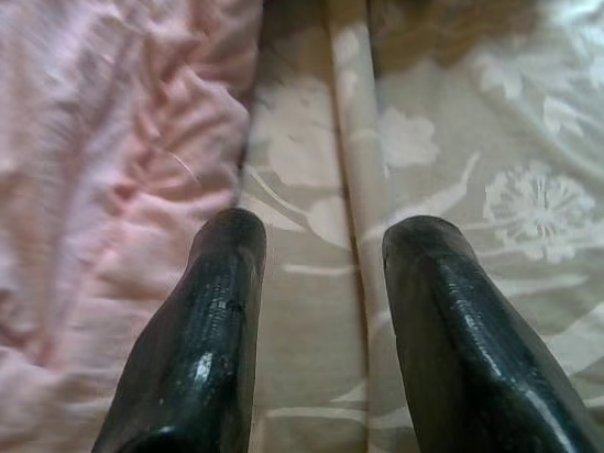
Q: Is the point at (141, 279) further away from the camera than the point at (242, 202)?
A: Nope.
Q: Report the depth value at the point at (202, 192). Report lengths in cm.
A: 22.2
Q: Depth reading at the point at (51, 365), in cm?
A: 17.6
